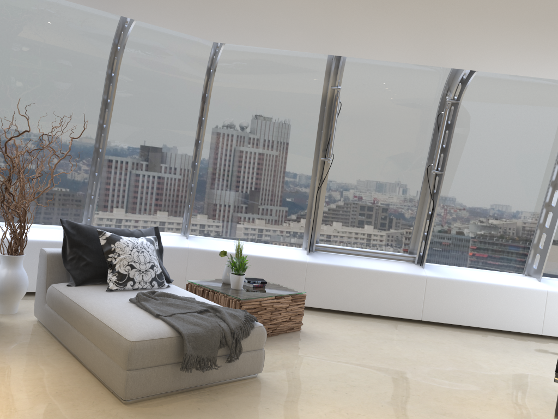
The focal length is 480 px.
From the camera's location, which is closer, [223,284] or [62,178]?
[223,284]

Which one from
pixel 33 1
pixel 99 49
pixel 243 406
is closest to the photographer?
pixel 243 406

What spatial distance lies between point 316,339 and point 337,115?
104 inches

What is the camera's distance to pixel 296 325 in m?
5.19

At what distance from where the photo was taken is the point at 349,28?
4.08 meters

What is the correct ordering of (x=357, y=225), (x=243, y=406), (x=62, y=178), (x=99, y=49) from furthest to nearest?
(x=357, y=225)
(x=62, y=178)
(x=99, y=49)
(x=243, y=406)

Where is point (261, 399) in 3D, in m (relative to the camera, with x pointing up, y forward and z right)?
(-1.34, 3.41, -0.12)

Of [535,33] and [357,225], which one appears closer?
[535,33]

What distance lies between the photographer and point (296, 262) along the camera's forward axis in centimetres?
622

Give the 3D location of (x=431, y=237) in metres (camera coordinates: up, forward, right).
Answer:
(-0.38, 6.58, 2.08)

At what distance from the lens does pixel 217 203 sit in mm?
6607

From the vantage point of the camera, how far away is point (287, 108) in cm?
616

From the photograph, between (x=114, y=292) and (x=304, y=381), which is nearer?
(x=304, y=381)

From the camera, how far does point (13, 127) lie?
209 inches

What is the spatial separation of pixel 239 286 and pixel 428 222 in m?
2.90

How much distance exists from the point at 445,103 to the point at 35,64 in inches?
186

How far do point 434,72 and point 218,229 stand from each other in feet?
11.3

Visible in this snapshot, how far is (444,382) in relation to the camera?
4183 mm

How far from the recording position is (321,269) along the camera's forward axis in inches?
245

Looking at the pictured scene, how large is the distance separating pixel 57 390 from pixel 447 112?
493cm

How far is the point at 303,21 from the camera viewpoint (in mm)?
4021

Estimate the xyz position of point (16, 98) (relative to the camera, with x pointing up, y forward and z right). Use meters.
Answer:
(1.20, 5.22, -2.84)

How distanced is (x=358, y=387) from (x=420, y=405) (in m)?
0.48
